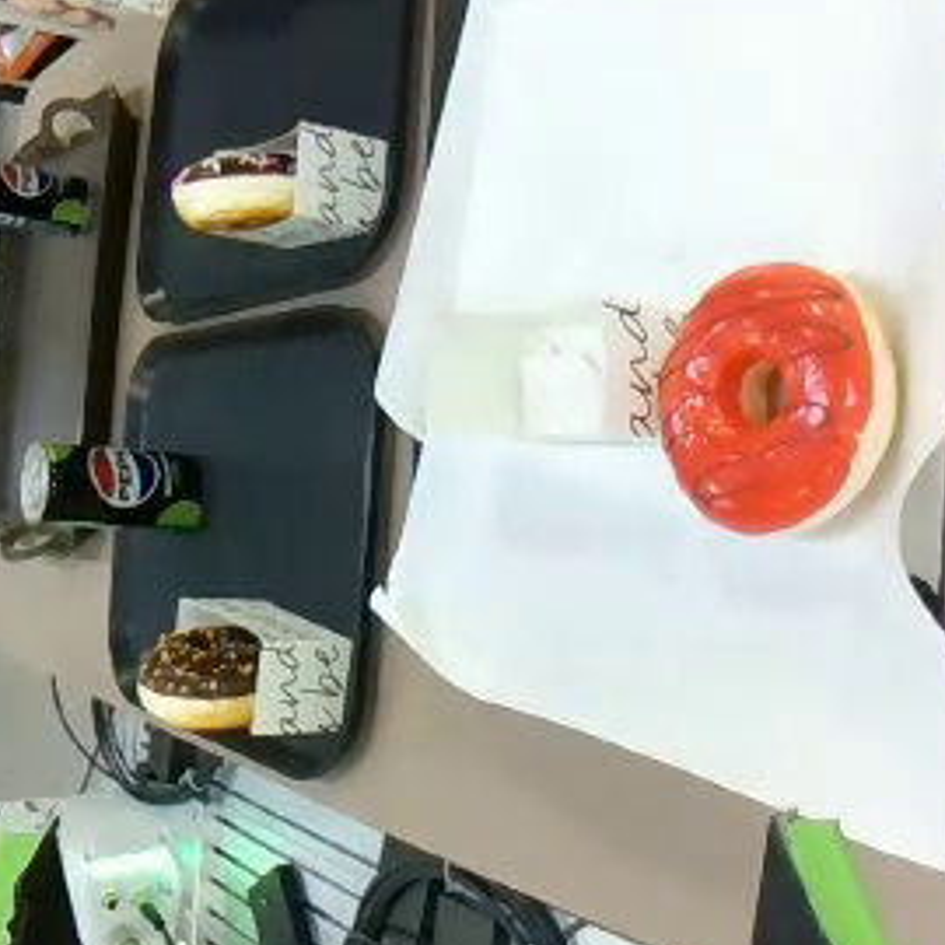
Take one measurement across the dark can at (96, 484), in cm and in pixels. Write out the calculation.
Physical size ≈ 11.7 cm
Opposite edges: (21, 481), (196, 490)
Size in pixels = sqrt((196 - 21)^2 + (490 - 481)^2) = 175 px
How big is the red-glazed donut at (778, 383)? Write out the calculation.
Physical size ≈ 8.9 cm
Opposite edges: (777, 267), (777, 530)
Size in pixels = 530 - 267 = 263 px
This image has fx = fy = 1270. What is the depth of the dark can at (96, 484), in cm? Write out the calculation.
Distance from the camera = focal length * physical size / size in pixels = 1270 * 11.7 / 175 = 84.9 cm
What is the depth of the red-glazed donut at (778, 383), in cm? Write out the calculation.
Distance from the camera = focal length * physical size / size in pixels = 1270 * 8.9 / 263 = 43.0 cm
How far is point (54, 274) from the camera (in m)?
1.125
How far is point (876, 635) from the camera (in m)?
0.385
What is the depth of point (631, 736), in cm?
46.8
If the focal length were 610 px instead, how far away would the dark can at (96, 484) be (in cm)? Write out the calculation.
Distance from the camera = focal length * physical size / size in pixels = 610 * 11.7 / 175 = 40.8 cm
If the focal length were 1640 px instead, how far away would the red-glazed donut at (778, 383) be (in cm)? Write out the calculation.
Distance from the camera = focal length * physical size / size in pixels = 1640 * 8.9 / 263 = 55.5 cm
